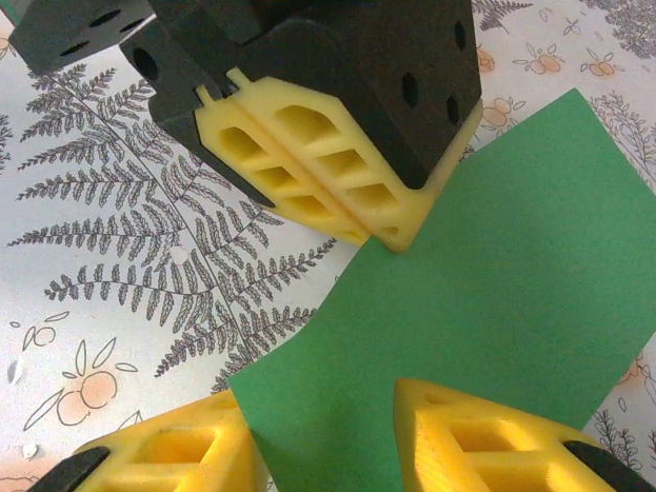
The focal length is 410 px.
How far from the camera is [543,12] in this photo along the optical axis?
0.806ft

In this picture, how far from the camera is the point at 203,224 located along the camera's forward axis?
0.15m

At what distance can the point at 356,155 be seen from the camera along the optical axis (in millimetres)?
80

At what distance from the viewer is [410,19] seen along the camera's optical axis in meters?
0.07

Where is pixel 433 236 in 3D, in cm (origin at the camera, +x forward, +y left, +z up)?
(13.5, -3.5, 0.3)

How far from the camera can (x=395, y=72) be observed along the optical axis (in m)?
0.06

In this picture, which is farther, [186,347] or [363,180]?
[186,347]

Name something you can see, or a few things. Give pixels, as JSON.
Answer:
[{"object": "paper", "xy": [484, 276]}]

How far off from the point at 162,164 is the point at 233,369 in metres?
0.08

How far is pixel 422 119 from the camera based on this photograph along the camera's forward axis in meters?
0.07

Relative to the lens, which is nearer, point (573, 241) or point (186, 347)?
point (186, 347)

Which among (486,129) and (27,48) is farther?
(486,129)

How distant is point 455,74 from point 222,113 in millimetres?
47

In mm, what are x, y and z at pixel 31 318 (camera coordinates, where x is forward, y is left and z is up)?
(129, 94, -23)

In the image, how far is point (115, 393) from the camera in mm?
124

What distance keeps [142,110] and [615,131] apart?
231mm

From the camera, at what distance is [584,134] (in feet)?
0.60

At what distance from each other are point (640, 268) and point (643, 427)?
62mm
